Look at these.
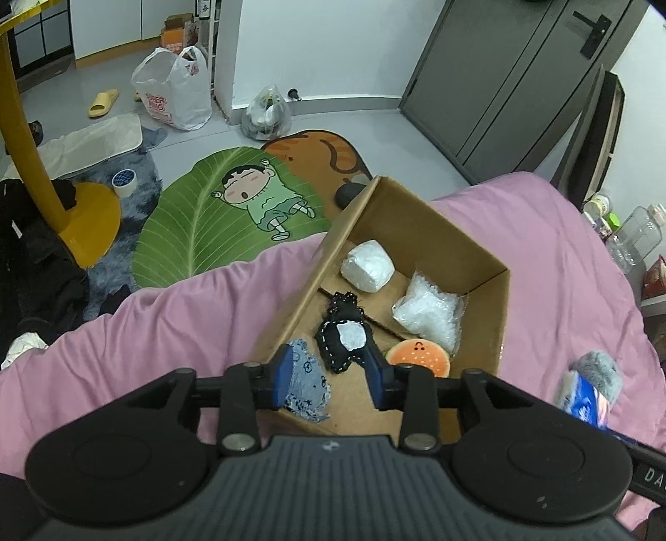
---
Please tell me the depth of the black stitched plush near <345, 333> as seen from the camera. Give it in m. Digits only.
0.259
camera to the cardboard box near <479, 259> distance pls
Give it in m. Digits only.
0.265
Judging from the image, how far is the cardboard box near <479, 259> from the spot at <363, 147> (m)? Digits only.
1.086
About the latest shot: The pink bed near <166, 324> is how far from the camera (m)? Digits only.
0.245
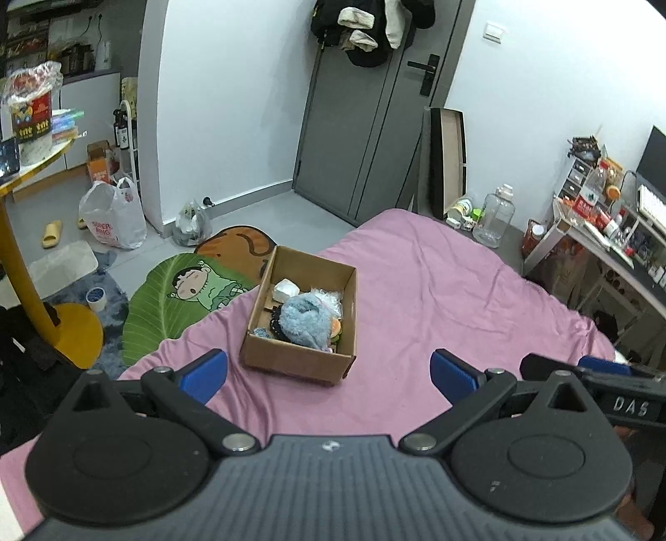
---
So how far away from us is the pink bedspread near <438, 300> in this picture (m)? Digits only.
0.669
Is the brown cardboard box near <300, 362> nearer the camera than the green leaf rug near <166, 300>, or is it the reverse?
brown cardboard box
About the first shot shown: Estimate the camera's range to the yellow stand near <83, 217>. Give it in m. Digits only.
0.722
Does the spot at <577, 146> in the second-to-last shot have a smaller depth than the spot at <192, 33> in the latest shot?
yes
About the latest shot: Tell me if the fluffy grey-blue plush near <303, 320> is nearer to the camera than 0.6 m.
yes
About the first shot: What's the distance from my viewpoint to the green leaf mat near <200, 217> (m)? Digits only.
0.842
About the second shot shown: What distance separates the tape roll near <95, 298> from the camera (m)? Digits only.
0.945
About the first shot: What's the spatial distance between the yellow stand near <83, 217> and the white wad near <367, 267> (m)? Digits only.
0.931
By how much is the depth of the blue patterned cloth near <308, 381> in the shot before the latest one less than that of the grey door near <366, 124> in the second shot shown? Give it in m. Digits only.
1.245
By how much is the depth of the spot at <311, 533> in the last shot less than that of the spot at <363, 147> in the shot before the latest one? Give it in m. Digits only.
1.179
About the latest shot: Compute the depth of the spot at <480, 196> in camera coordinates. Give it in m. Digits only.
1.276
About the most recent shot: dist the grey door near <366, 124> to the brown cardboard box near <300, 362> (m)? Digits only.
1.402
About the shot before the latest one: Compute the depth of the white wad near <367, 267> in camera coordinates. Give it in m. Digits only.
0.275
